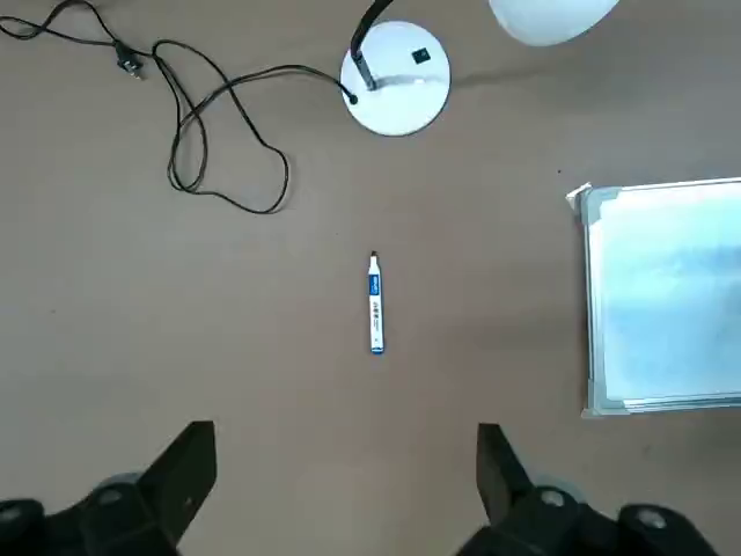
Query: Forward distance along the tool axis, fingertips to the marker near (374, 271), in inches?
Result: Roughly 17.5 inches.
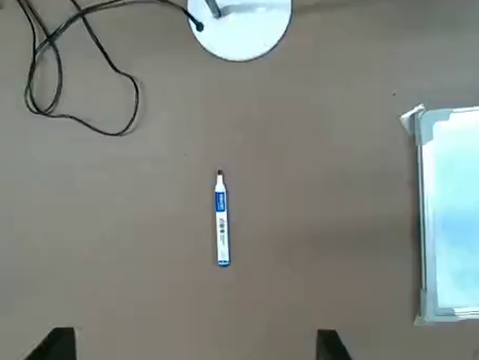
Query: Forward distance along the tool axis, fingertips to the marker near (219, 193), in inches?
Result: Roughly 17.0 inches.
